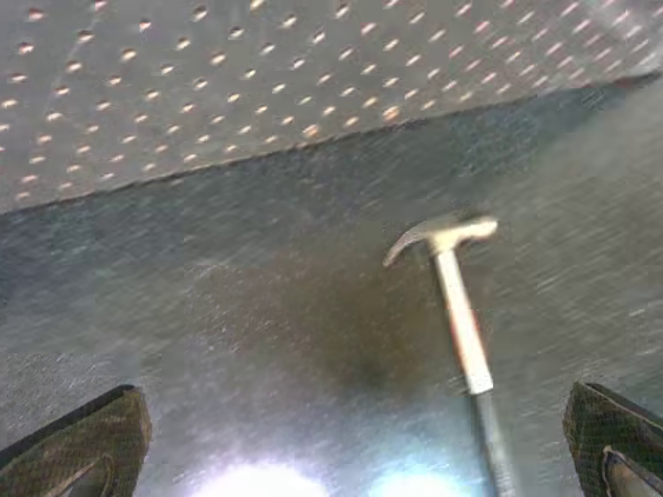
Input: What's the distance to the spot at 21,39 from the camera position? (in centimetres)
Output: 20.3 cm
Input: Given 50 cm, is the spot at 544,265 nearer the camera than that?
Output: yes
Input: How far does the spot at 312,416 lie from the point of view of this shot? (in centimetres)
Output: 24.9 cm
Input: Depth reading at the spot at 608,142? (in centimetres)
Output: 28.5 cm
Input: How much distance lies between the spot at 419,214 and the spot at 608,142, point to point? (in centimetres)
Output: 13.5 cm
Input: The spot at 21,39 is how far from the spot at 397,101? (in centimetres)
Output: 19.0 cm
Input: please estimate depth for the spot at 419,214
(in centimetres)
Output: 27.9 cm
